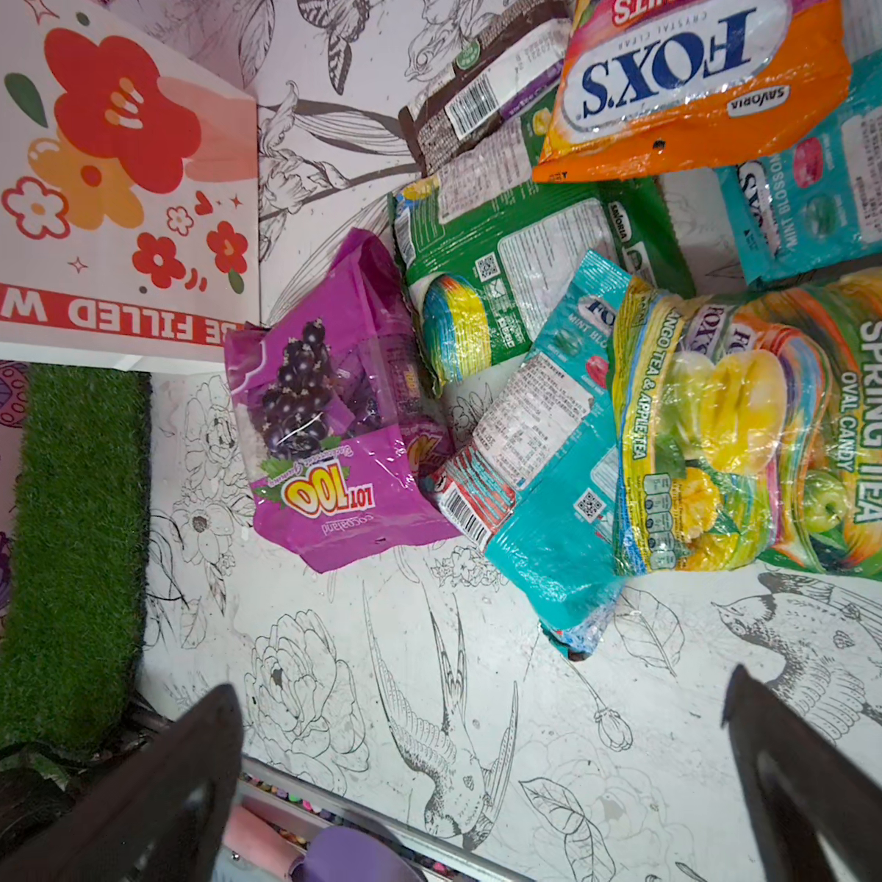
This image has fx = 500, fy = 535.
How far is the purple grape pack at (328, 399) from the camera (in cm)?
30.2
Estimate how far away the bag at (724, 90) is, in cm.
21.2
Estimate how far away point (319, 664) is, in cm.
38.9
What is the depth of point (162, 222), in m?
0.352
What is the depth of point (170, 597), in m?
0.490
